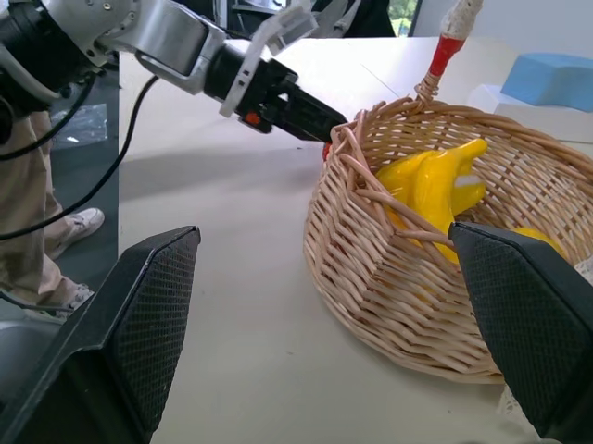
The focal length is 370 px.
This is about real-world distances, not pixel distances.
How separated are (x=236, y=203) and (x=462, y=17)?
215 mm

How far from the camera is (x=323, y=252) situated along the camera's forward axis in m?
0.23

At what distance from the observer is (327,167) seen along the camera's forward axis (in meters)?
0.23

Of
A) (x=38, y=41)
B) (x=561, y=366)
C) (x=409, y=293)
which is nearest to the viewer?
(x=561, y=366)

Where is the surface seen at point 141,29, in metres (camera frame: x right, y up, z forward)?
(-0.109, 0.139, 0.262)

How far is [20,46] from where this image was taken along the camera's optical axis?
0.810 ft

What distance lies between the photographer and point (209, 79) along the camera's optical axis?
29.5cm

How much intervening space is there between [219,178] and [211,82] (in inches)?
3.47

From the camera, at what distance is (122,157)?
14.35 inches

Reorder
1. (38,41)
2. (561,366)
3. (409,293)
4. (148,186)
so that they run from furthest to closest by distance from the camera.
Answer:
1. (148,186)
2. (38,41)
3. (409,293)
4. (561,366)

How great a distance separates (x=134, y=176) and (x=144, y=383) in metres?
0.31

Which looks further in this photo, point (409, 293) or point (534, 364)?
point (409, 293)

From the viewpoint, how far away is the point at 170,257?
79 mm

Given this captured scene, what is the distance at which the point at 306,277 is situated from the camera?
0.27 metres

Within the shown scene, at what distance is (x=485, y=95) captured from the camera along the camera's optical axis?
481 millimetres

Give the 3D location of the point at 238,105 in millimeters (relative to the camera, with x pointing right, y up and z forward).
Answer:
(-45, 96, 305)

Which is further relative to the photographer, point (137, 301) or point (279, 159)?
point (279, 159)

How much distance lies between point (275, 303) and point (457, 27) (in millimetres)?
218

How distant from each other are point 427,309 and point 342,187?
3.11 inches

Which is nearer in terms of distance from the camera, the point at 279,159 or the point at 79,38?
the point at 79,38

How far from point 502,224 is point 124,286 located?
317 millimetres

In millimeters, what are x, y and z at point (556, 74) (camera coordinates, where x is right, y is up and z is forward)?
(322, 179, 441)

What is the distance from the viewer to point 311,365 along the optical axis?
22.0 centimetres
